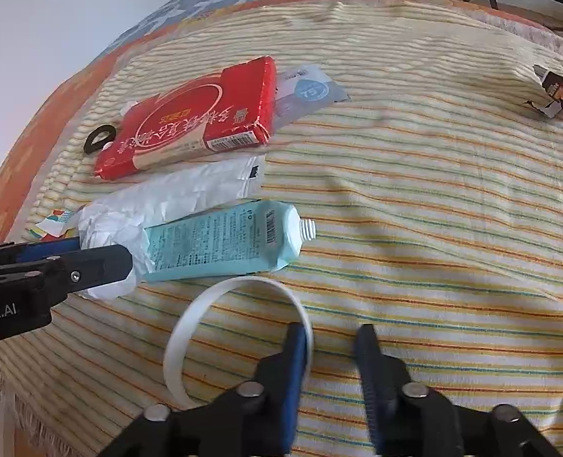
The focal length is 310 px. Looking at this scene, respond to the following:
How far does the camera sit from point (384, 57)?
21.9cm

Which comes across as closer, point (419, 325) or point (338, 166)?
point (419, 325)

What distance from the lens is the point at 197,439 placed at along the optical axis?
0.061 meters

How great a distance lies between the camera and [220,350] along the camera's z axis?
5.20 inches

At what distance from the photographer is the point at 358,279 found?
0.132 metres

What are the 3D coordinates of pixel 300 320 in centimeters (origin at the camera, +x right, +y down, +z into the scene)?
(0.8, 4.0, 12.9)

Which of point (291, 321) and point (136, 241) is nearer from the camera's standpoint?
point (291, 321)

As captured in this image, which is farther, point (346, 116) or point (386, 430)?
point (346, 116)

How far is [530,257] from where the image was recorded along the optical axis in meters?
0.114

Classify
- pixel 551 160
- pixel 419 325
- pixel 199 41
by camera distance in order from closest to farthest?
pixel 419 325 < pixel 551 160 < pixel 199 41

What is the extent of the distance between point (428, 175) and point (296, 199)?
0.074 metres

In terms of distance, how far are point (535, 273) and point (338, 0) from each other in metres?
0.368

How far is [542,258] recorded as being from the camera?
0.112 meters

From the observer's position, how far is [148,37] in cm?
52.5

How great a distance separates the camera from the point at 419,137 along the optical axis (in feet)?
0.546

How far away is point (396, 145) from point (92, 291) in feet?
0.619

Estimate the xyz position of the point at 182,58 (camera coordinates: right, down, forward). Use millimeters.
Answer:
(-123, -199, 310)

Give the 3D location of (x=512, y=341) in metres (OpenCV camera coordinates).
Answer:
(0.097, 0.047, 0.097)

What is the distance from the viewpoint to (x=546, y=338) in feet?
0.295

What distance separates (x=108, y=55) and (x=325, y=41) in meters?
0.634

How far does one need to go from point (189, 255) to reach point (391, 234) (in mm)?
102

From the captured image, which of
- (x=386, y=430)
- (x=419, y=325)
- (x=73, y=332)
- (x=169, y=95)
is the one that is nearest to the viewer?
(x=386, y=430)

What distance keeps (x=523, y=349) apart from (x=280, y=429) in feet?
0.354
